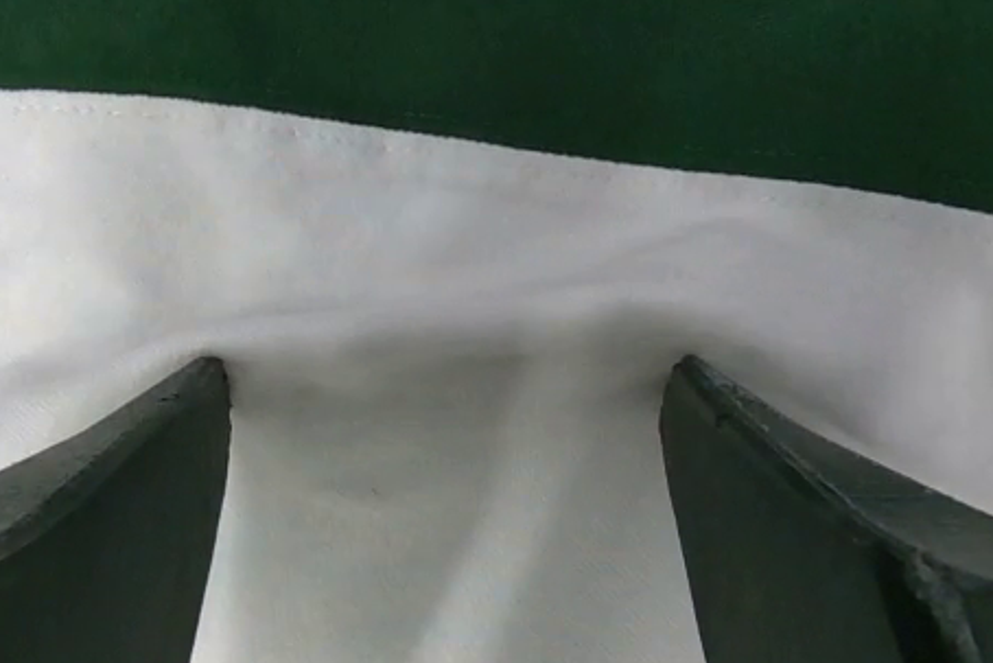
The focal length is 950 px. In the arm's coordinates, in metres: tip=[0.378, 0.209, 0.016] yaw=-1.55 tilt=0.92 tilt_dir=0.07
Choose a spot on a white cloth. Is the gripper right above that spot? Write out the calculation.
White cloth: pixel (407, 226)
Going straight down, the gripper lands at: (447, 374)
Offset right in the picture ~ -0.006 m
Offset up in the picture ~ 0.024 m
Picture right, in the arm's axes = (cos(yaw), sin(yaw)) = (cos(-1.55), sin(-1.55)) = (0.021, -1.000)
Picture up, in the arm's axes = (-sin(yaw), cos(yaw)) = (1.000, 0.021)
Move = offset right * picture right + offset up * picture up = -0.006 * (0.021, -1.000) + 0.024 * (1.000, 0.021) = (0.024, 0.007) m
Target = tip + move = (0.378, 0.209) + (0.024, 0.007) = (0.402, 0.216) m
Length of the move = sqrt(0.024**2 + 0.007**2) = 0.025 m
Lined up (within 0.02 m)? 0.025 >= 0.02, so no
